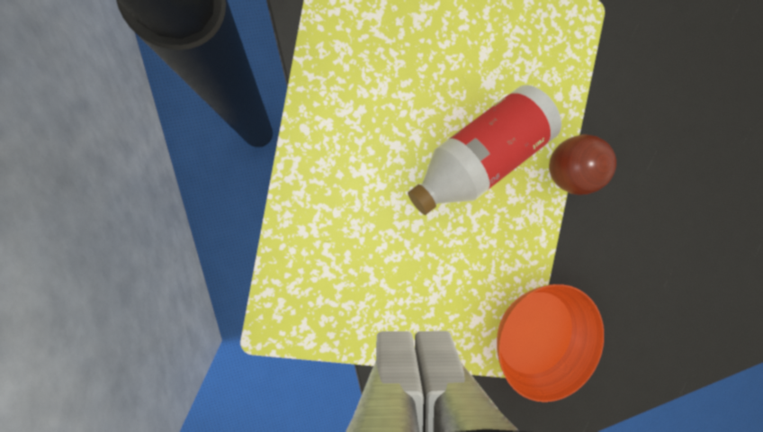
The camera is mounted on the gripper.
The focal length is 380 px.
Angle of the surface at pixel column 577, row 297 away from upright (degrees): 25
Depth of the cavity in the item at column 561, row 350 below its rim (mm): 32
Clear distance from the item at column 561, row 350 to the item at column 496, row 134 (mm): 125
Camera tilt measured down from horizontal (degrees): 76
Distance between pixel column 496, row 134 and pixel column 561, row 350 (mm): 291
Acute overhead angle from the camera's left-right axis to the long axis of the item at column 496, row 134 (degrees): 36
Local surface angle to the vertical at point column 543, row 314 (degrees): 90
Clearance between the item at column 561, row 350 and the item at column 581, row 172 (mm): 103
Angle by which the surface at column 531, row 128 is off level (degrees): 4
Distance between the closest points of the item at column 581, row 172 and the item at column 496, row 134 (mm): 16
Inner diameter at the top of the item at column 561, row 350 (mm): 134
